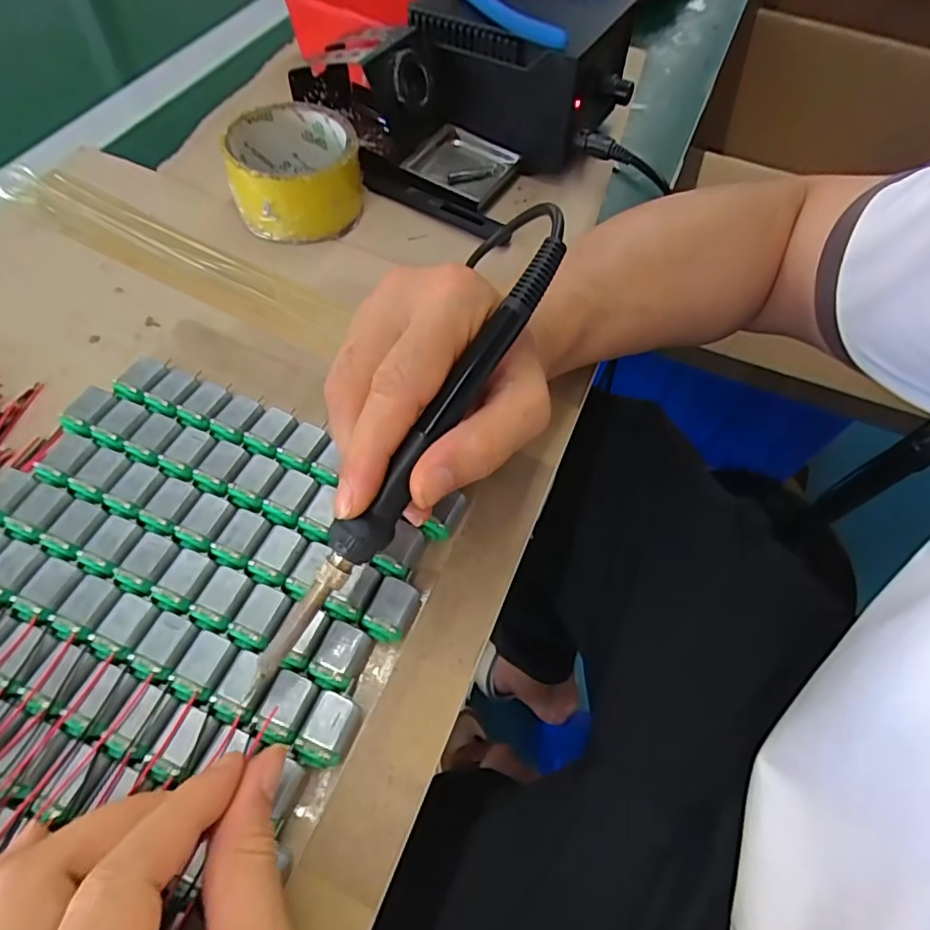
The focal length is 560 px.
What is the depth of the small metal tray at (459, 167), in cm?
41.6
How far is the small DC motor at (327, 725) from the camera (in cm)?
23.0
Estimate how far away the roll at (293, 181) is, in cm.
37.5
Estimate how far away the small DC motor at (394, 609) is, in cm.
25.5
